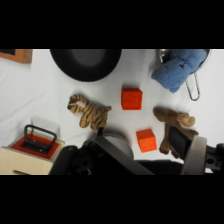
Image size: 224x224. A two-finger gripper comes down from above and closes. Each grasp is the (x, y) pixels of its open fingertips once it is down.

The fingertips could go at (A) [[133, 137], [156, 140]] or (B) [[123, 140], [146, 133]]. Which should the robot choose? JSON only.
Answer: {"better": "A", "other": "finger_hits_object"}

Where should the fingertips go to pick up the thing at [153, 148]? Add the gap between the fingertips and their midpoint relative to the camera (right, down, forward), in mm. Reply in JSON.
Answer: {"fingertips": [[134, 141], [156, 137]], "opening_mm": 79, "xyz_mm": [122, 97, 446]}

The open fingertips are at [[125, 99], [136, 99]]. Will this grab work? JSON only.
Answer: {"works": false, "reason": "too_narrow"}

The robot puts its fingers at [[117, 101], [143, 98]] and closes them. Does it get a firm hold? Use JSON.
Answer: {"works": true}

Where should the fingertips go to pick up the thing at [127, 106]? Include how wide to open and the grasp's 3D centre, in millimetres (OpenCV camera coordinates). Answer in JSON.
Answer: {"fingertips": [[118, 98], [142, 98]], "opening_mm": 78, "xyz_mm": [58, -49, 388]}

